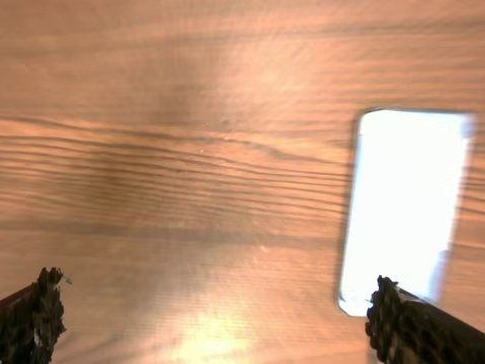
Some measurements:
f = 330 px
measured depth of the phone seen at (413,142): 239 mm
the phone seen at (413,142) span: 133 mm
